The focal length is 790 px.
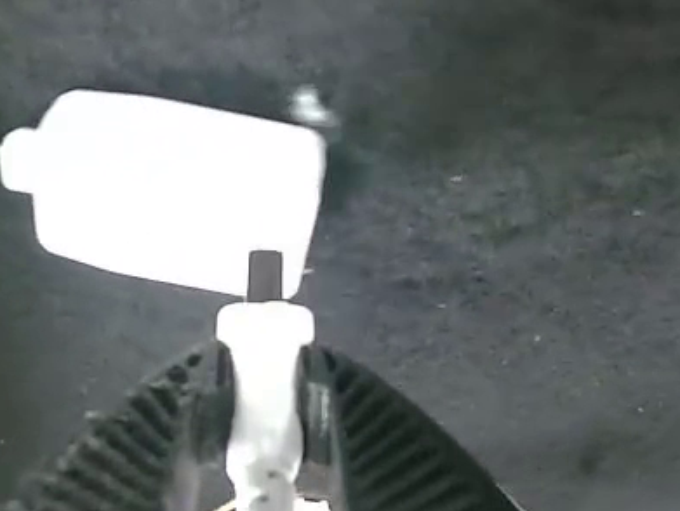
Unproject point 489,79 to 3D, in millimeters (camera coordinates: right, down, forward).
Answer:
(26, -31, 141)

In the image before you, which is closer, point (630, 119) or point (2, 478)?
point (630, 119)

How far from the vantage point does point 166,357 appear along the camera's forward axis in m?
0.19

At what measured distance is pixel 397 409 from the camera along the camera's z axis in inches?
4.45

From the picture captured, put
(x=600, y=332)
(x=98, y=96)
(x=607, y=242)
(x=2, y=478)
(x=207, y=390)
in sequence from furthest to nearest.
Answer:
1. (x=2, y=478)
2. (x=600, y=332)
3. (x=607, y=242)
4. (x=98, y=96)
5. (x=207, y=390)

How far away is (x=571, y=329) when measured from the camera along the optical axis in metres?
0.19

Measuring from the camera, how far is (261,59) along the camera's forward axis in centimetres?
13.7

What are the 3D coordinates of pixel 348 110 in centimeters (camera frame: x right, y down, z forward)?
(0.2, -2.7, 14.5)

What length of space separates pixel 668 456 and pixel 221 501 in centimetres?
13.1

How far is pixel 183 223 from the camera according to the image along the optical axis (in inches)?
5.54

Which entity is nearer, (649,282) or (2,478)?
(649,282)

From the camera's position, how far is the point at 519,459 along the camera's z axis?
229 mm

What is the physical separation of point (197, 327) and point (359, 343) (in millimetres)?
39

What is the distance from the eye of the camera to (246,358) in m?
0.13

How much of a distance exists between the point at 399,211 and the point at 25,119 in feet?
0.24

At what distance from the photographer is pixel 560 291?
7.07 inches

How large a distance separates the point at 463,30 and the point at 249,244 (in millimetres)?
53
